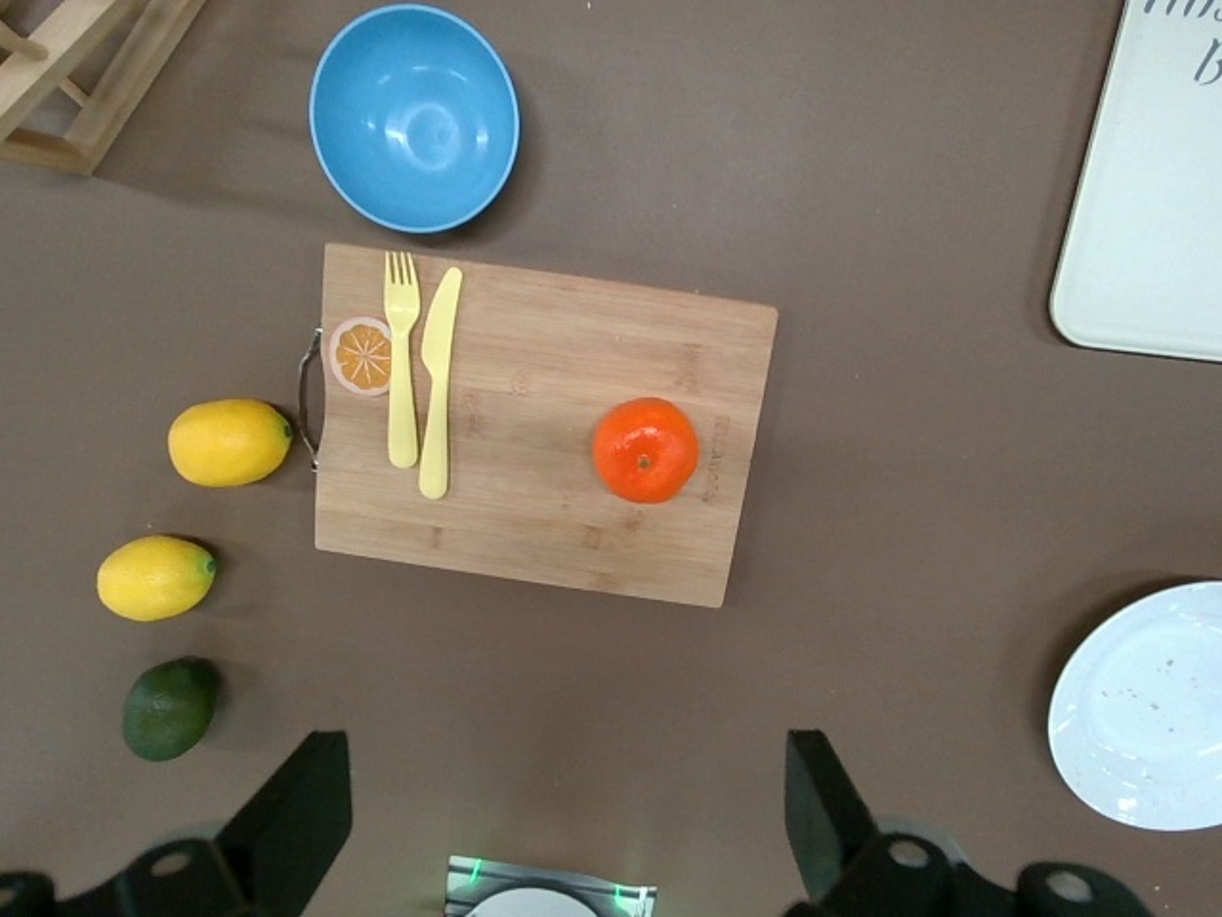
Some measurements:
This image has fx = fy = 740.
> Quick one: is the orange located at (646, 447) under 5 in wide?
yes
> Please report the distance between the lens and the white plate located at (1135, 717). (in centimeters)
61.7
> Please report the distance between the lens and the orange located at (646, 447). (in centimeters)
50.6
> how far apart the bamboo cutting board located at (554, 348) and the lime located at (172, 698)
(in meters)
0.415
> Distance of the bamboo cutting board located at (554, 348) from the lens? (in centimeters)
54.9
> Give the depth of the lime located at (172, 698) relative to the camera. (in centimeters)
58.9
